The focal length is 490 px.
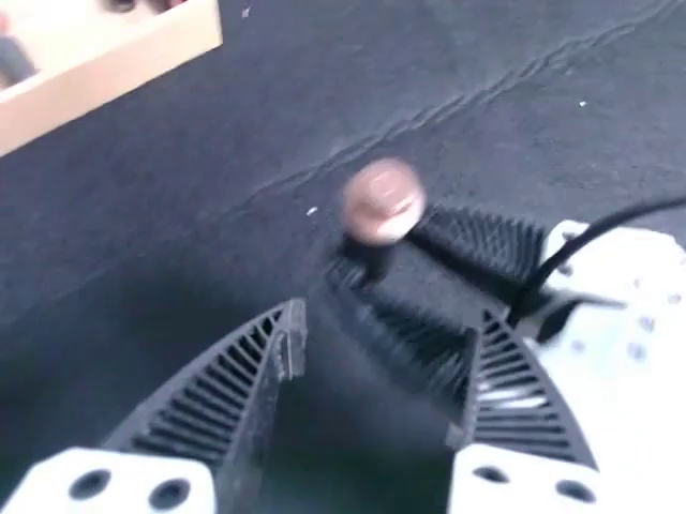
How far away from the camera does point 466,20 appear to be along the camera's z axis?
12.93 inches

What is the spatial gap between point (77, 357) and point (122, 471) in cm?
20.5

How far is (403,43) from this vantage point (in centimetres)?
31.7

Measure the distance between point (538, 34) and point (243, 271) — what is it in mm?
255

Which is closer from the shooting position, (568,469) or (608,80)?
(568,469)

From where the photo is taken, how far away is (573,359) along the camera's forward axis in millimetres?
120

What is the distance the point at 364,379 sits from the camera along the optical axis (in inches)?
10.38

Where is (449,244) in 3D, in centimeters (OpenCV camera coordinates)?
(3.3, -0.2, 14.0)

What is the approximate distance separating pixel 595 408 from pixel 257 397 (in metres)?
0.078

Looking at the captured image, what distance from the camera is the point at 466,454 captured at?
0.253 feet

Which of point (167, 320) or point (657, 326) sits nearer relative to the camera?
point (657, 326)

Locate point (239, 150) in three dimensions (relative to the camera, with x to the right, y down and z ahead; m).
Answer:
(-0.055, -0.059, 0.288)

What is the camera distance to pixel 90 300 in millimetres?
258

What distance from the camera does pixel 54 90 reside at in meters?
0.247

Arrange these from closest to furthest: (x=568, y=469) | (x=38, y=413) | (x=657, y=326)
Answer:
(x=568, y=469), (x=657, y=326), (x=38, y=413)

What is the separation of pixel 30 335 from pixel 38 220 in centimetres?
6.1

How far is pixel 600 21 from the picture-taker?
13.55 inches

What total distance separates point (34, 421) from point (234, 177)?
160 millimetres

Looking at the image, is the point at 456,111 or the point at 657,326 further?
the point at 456,111

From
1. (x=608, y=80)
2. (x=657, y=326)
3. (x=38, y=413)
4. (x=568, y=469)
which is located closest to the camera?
(x=568, y=469)

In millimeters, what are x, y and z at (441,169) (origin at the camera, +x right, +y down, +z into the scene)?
(66, -50, 301)

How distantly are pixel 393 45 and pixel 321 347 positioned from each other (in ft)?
0.648

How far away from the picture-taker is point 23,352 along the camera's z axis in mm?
247
